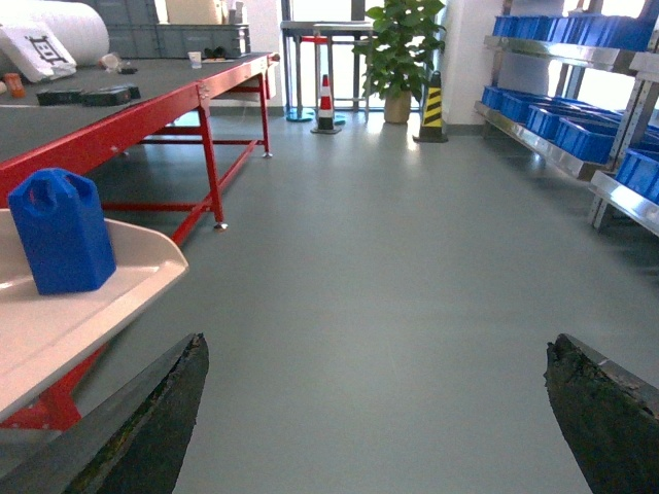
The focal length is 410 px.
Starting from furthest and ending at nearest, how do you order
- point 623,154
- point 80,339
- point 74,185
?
point 623,154
point 74,185
point 80,339

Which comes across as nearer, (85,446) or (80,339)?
(85,446)

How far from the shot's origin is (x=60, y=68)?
195.7 centimetres

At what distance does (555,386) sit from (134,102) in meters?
1.649

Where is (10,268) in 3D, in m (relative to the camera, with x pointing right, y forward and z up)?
(-0.273, 0.342, -0.011)

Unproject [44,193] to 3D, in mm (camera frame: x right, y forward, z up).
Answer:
(-215, 302, 45)

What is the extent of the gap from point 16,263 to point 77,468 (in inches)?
14.41

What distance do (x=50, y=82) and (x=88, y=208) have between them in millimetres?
2091

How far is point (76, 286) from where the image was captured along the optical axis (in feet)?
1.044

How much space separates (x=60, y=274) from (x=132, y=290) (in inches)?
2.36

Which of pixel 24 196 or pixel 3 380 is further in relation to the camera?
pixel 24 196

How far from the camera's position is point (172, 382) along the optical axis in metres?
0.082

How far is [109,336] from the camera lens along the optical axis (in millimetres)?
279

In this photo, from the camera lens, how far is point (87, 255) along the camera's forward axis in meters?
0.310

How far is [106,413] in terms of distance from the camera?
72 millimetres

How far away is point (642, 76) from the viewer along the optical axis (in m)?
1.967

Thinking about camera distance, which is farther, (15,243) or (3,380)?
(15,243)

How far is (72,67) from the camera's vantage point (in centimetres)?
205.6

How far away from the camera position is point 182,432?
8.8 centimetres

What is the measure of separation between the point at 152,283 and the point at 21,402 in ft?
0.373

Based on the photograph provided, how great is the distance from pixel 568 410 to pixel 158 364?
0.296ft

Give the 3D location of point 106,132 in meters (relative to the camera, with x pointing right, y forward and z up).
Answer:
(-0.677, 1.205, 0.361)

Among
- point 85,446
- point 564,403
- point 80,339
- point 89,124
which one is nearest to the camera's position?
point 85,446
